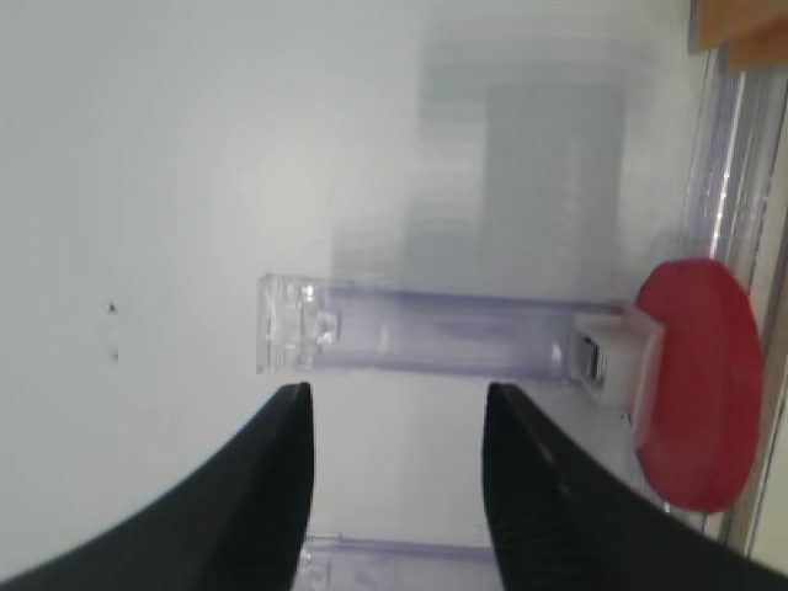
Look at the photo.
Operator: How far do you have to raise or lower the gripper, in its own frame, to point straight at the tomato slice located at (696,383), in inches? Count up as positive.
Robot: -1.1
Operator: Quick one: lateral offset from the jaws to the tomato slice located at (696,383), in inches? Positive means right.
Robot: 3.5
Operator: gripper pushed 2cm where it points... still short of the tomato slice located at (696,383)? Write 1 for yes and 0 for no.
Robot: 1
